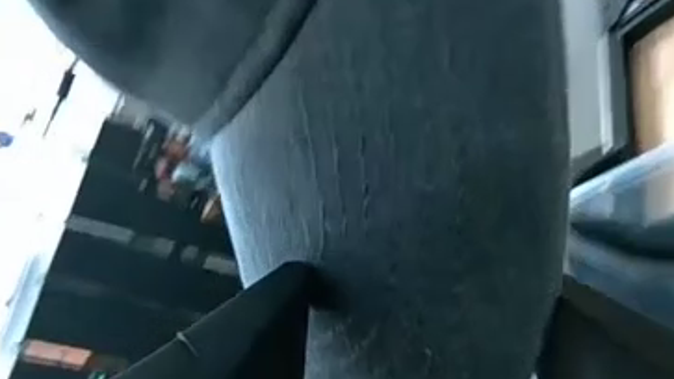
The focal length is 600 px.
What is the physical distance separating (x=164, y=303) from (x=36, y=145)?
1410mm

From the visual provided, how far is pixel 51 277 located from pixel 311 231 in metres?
4.642

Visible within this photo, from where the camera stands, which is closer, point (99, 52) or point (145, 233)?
point (99, 52)

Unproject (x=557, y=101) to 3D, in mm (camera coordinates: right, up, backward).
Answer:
(30, 12, -79)

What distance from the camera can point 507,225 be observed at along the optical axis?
8.4 cm

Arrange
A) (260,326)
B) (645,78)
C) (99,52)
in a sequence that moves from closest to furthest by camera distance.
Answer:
(260,326)
(99,52)
(645,78)

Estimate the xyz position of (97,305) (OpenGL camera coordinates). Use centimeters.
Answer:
(-168.5, -82.1, -434.6)

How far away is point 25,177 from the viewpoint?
4.198 m

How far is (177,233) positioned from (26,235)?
993 millimetres

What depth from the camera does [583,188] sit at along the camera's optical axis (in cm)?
37.9

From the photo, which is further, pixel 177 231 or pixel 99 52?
pixel 177 231

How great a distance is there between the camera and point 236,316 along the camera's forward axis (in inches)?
3.19

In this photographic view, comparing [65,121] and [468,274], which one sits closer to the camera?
[468,274]

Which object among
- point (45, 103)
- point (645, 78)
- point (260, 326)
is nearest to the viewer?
point (260, 326)

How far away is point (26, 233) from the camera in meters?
4.207

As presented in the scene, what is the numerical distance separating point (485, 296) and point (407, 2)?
0.145 feet

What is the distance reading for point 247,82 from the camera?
9.2 cm

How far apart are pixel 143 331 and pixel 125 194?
1.009 meters

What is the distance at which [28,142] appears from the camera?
13.764 ft

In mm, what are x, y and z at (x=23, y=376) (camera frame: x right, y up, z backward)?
(-2105, -1257, -4152)

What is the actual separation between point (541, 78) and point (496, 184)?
1.5 centimetres

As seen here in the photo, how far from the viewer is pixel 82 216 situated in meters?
4.391

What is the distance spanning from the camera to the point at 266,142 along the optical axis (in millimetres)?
95
